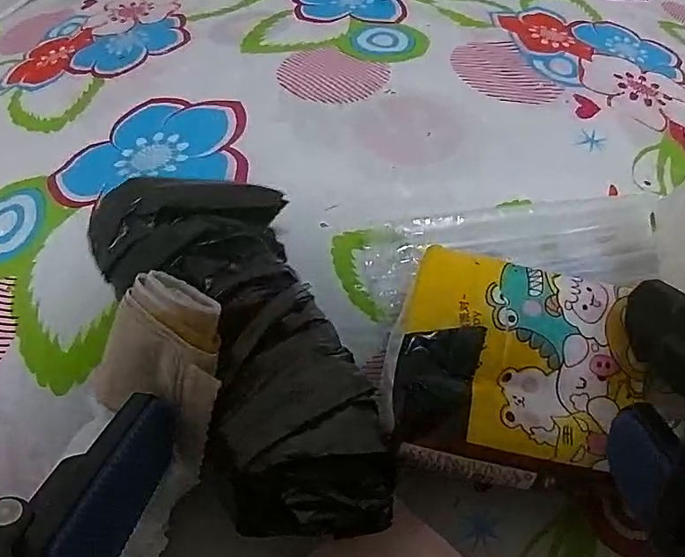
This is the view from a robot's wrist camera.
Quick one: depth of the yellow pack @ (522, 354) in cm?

11.5

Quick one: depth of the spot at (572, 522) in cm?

11.5

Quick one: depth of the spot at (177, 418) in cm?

10.8

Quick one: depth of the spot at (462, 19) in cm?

28.2

